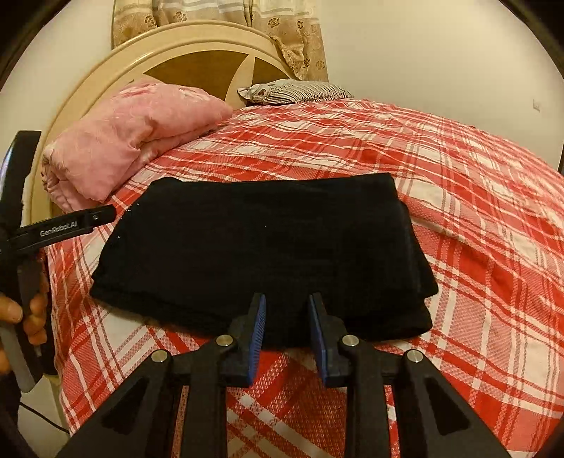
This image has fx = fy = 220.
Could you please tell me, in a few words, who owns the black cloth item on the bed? Can't tell from the photo
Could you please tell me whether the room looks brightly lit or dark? Brightly lit
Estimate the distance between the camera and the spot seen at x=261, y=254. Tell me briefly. The depth is 14.8 centimetres.
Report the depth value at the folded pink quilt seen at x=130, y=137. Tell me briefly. Looks like 34.2 centimetres.
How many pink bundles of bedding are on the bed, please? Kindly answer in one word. One
